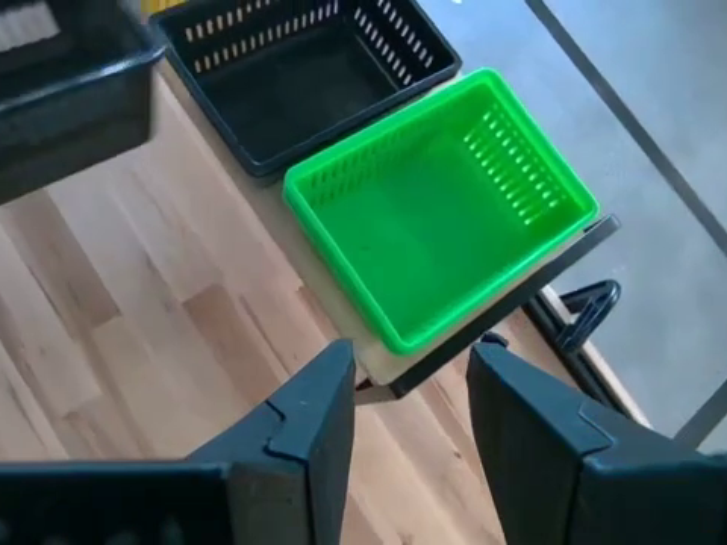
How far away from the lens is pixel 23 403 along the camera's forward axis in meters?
0.389

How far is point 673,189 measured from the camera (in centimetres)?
167.0

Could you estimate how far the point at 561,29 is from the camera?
5.781 feet

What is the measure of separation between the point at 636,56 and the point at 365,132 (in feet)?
6.482

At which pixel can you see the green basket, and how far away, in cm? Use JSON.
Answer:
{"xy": [443, 212], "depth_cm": 32.8}

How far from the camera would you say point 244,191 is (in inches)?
12.89

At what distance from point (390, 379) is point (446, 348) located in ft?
0.121

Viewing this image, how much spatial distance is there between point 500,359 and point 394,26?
307mm

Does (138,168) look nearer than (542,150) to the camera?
No

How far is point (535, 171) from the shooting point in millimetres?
308

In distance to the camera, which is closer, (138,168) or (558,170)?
(558,170)

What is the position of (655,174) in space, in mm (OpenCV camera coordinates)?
(1000, -335, 1672)

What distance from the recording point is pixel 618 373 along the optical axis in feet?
4.705

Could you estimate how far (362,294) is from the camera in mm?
247

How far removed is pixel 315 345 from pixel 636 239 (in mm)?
1466

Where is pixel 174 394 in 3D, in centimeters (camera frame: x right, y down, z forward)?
(-15.9, 10.3, 41.6)

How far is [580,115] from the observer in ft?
5.475

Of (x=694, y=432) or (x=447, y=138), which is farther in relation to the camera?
(x=694, y=432)
